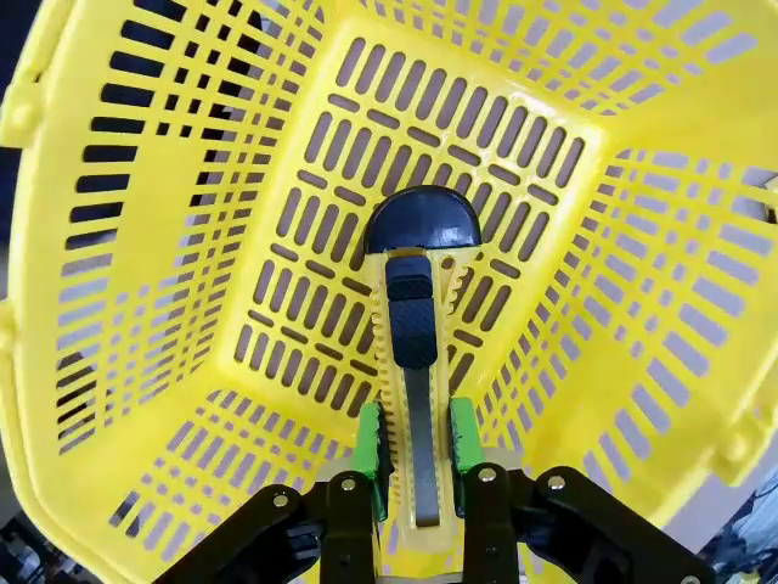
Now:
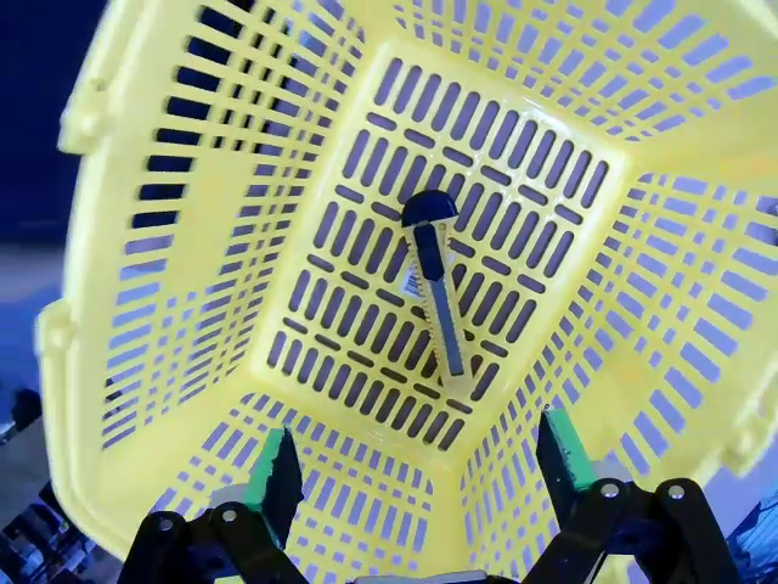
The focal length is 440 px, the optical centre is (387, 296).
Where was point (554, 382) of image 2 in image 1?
[530, 373]
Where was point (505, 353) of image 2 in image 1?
[479, 342]
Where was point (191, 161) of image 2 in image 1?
[134, 150]
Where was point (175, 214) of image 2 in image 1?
[119, 206]
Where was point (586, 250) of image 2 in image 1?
[562, 231]
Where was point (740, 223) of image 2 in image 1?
[726, 198]
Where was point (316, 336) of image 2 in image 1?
[282, 329]
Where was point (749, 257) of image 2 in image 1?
[737, 235]
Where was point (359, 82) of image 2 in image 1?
[319, 63]
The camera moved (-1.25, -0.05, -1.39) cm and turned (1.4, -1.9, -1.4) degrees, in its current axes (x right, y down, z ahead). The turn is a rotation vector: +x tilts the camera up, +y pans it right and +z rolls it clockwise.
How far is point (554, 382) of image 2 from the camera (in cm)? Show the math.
Same point in image 1: (530, 373)
Lens distortion: too large to triangulate
Depth ≈ 25.2 cm
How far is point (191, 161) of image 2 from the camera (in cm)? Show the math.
Same point in image 1: (134, 150)
Lens distortion: too large to triangulate
Depth ≈ 16.6 cm
